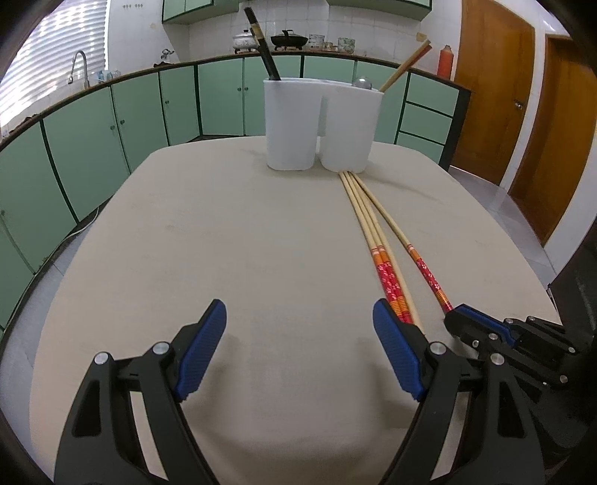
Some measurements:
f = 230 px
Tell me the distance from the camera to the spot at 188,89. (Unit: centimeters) 143.2 cm.
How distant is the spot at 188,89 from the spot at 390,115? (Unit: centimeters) 162.0 cm.
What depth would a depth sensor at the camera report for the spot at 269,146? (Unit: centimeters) 28.2 cm.
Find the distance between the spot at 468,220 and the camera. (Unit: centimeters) 25.0 cm.
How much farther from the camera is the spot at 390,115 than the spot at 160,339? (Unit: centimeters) 121.0 cm.
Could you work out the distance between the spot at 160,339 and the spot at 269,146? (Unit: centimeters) 25.4 cm.
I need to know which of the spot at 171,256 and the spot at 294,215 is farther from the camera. The spot at 294,215.
